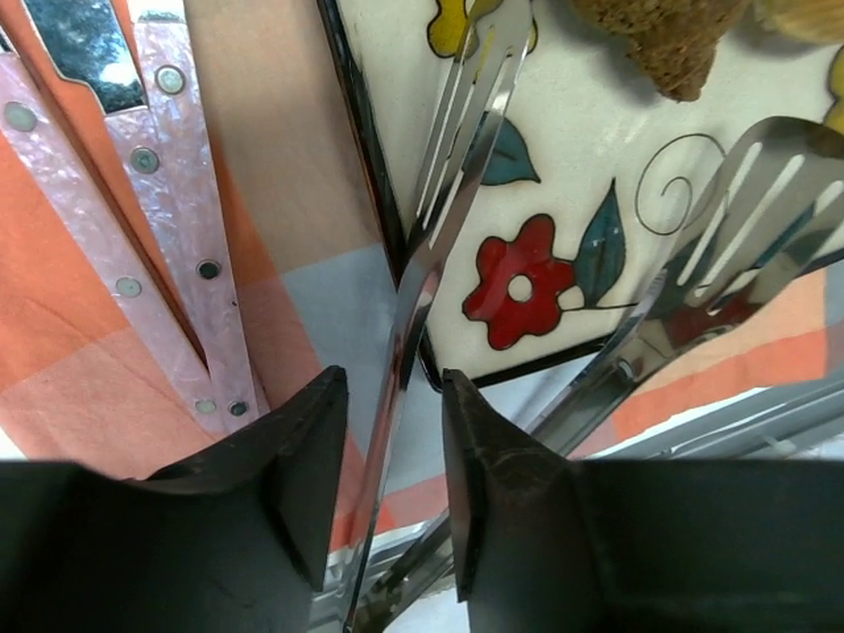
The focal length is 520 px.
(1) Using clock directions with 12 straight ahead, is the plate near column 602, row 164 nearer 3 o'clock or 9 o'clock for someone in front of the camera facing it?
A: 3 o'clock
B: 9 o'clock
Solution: B: 9 o'clock
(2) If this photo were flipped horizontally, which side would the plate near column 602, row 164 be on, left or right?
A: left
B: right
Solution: A: left
